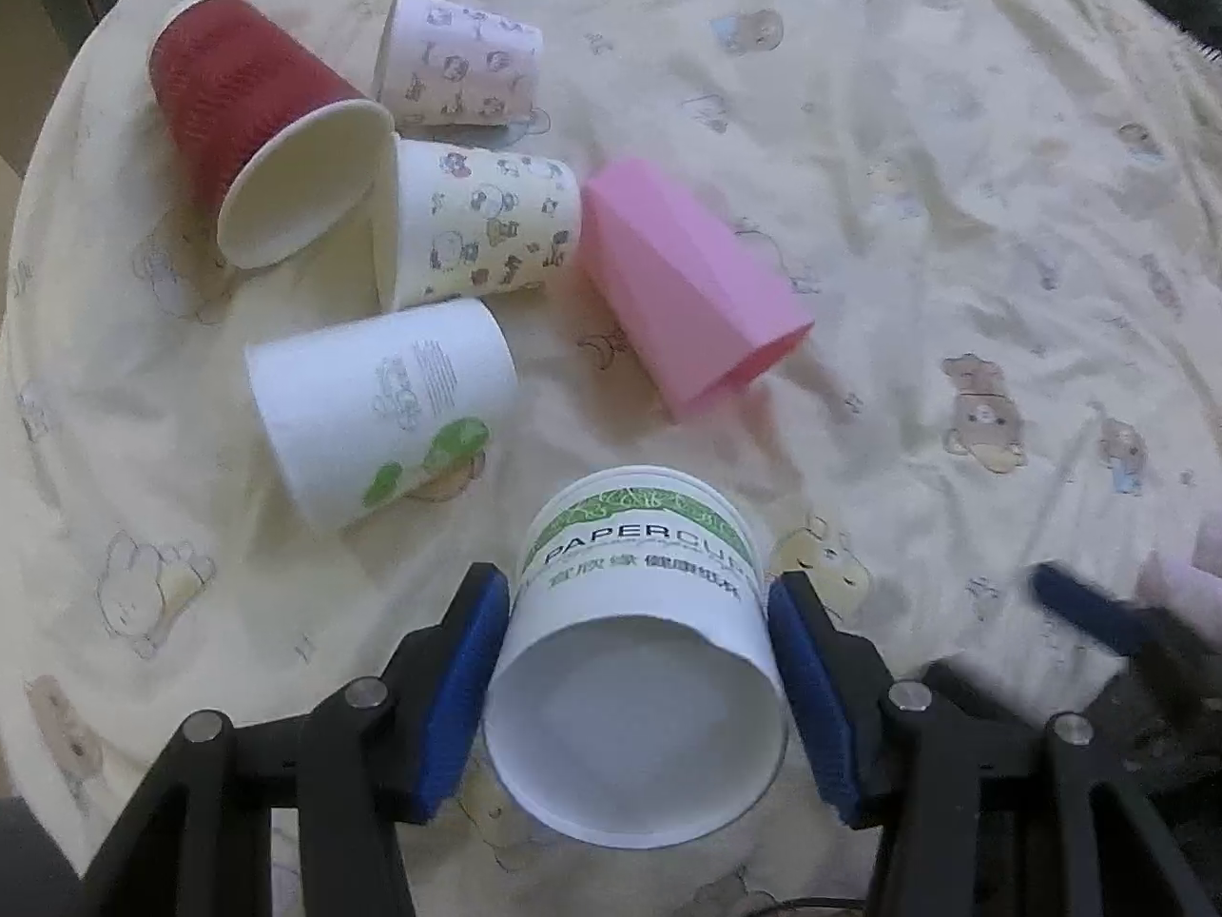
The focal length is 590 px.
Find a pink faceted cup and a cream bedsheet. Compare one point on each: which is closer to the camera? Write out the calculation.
Pink faceted cup: pixel (690, 285), depth ≈ 20.0 cm
Cream bedsheet: pixel (919, 157), depth ≈ 31.5 cm
Compare the depths: 20.0 < 31.5
Answer: pink faceted cup
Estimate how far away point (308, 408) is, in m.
0.145
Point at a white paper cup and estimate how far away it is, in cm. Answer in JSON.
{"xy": [640, 633], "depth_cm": 8.5}
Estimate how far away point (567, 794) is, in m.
0.084
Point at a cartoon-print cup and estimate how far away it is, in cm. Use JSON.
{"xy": [486, 224], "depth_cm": 18.9}
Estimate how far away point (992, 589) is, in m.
0.245
